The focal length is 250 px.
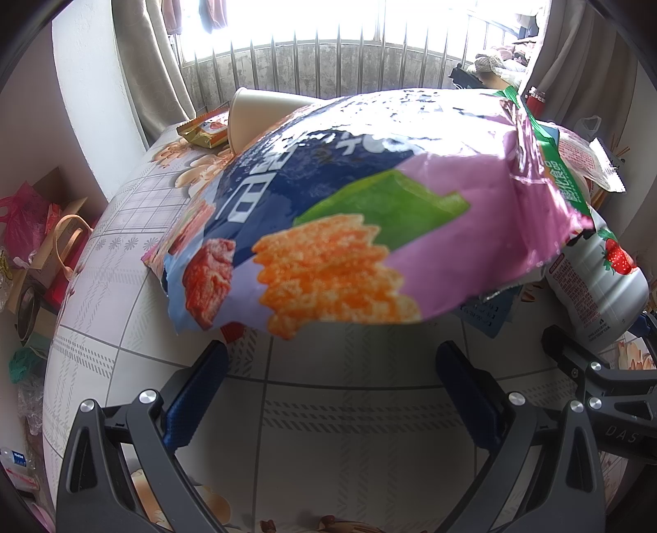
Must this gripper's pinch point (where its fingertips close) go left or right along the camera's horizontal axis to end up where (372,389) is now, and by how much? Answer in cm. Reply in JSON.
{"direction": "right", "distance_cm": 2.1}

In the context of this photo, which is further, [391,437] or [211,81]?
[211,81]

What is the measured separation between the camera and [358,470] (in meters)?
0.086

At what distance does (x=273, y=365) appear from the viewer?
116 mm

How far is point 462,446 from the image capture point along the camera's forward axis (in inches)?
3.55

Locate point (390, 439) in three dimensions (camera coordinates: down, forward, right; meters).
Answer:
(0.075, 0.095, 0.028)

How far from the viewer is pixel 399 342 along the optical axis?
12.5 cm

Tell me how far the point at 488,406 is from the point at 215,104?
223.3 centimetres

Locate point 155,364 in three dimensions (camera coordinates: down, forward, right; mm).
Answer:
(49, 109, -96)

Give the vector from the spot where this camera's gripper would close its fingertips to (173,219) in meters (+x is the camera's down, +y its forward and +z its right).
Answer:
(-0.081, 0.046, -0.128)

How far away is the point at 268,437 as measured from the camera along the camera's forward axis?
95mm

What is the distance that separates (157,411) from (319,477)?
0.071m

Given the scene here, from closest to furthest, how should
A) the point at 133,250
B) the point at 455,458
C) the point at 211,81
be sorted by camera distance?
the point at 455,458
the point at 133,250
the point at 211,81

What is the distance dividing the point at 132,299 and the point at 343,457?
0.158 m

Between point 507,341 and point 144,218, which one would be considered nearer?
point 507,341

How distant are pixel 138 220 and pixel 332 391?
21.3cm

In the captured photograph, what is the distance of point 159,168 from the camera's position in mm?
233

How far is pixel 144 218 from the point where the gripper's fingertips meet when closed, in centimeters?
19.2

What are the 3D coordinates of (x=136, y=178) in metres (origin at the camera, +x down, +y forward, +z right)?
(-0.119, 0.226, -0.235)

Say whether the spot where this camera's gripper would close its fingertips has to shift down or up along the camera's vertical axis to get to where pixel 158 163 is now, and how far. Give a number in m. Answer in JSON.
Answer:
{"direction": "up", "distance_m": 0.177}

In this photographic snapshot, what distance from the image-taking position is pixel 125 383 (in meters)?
0.099

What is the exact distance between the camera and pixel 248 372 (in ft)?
0.371

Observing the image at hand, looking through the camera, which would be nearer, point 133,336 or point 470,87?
point 133,336

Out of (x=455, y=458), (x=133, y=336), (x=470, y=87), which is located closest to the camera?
(x=455, y=458)

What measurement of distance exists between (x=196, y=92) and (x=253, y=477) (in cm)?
225.9

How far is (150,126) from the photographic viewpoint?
67.0 centimetres
